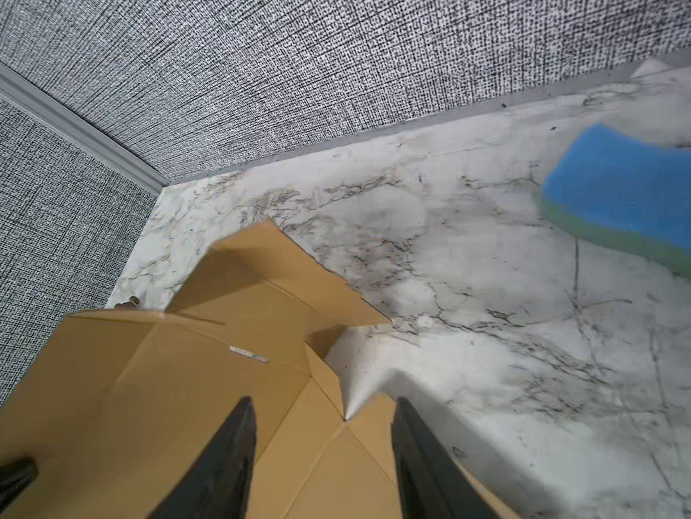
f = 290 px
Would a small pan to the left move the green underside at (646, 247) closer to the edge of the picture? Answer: yes
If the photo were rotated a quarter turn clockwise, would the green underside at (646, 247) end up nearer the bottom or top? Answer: bottom
